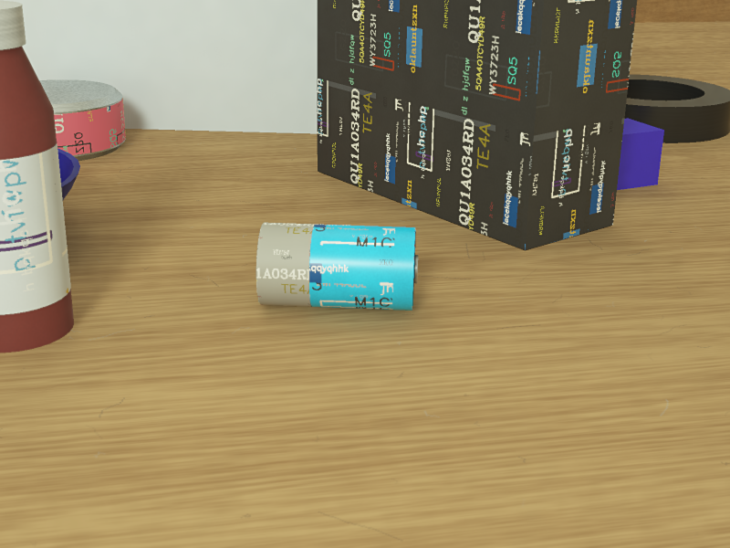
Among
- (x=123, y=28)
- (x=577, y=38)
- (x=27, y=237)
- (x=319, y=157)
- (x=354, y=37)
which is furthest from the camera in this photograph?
(x=123, y=28)

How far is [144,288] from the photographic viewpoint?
43.0 centimetres

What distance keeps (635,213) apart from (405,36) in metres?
0.150

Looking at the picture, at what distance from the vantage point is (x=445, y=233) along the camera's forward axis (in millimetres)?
501

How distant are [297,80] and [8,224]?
1.139ft

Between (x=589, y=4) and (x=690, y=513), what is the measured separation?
25.3 cm

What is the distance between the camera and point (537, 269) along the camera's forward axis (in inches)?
17.99

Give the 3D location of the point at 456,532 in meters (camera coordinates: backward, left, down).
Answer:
(-0.274, -0.024, 0.069)

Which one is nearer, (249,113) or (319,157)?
(319,157)

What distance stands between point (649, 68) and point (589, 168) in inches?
19.34

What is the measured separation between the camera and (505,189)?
0.480 m

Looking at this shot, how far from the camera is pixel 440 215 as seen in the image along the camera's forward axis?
0.521 metres

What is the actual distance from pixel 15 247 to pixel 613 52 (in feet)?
0.918

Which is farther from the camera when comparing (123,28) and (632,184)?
(123,28)

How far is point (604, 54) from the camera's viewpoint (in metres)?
0.472

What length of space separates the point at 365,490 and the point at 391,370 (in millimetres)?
76

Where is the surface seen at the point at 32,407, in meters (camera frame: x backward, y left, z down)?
(-0.334, 0.108, 0.043)

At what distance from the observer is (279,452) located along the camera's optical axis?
1.018ft

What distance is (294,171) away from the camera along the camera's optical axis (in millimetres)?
601

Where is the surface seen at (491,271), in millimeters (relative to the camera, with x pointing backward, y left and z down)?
(-454, -56, -1)

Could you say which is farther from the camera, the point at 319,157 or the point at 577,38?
the point at 319,157

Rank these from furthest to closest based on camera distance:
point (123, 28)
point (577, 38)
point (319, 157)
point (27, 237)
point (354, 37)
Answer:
point (123, 28) → point (319, 157) → point (354, 37) → point (577, 38) → point (27, 237)

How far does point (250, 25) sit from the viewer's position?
2.178 ft
